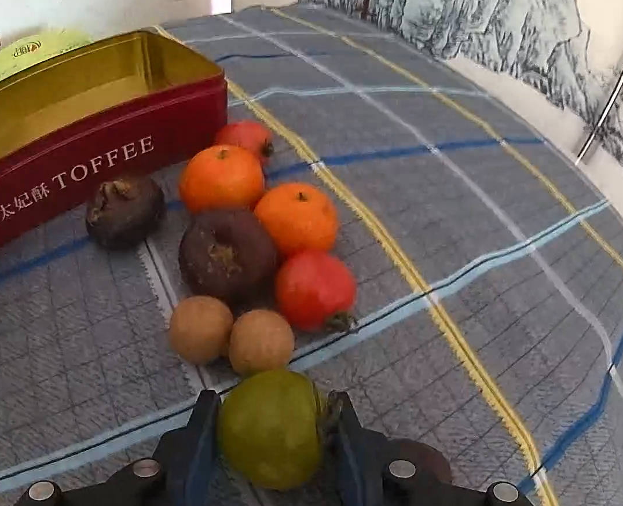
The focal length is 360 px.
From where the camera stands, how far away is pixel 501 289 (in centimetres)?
17.8

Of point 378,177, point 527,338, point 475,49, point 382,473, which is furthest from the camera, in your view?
point 475,49

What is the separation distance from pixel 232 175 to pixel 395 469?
13.5cm

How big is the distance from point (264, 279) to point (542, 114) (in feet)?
1.949

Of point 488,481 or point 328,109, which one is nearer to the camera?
point 488,481

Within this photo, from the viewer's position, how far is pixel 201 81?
181 millimetres

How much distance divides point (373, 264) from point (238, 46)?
1.126 feet

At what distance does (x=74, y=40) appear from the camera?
265 mm

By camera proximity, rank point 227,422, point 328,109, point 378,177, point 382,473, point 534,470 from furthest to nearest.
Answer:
point 328,109 → point 378,177 → point 534,470 → point 227,422 → point 382,473

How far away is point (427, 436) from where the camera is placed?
0.123 m

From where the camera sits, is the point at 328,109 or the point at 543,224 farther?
the point at 328,109

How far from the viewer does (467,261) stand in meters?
0.187

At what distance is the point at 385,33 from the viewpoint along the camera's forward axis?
529 mm

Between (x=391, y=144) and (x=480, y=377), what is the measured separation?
176 mm

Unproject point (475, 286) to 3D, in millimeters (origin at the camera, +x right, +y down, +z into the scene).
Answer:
(88, 15, 176)

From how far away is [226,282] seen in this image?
5.21 inches

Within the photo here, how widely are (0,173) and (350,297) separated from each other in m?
0.179

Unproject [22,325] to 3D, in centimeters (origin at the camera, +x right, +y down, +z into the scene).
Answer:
(-13.3, 2.8, 12.3)

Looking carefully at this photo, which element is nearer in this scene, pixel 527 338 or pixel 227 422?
pixel 227 422

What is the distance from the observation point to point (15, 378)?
0.107m

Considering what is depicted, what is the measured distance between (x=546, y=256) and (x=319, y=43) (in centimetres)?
37.3

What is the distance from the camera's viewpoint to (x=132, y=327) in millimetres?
134

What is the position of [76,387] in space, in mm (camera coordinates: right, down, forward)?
(-93, 51, 112)
